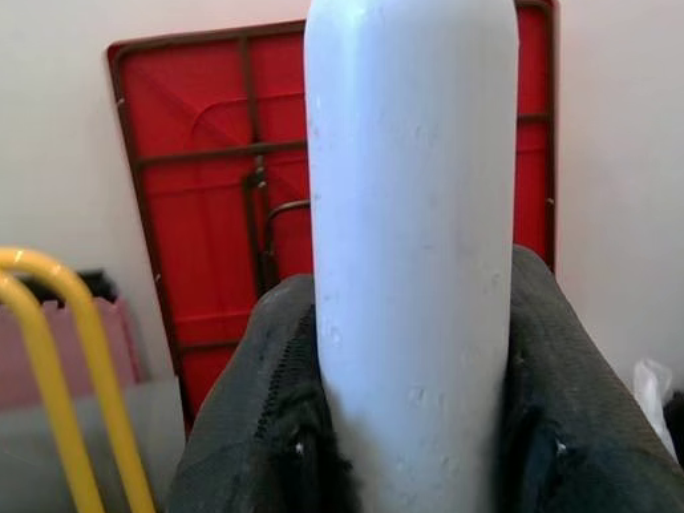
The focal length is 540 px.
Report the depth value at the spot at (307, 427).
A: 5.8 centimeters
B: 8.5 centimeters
A
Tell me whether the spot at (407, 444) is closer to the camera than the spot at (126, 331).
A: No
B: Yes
B
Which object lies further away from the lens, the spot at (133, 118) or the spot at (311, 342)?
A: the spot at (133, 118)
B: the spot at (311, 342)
A
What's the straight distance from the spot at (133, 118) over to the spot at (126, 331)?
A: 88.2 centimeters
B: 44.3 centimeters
B
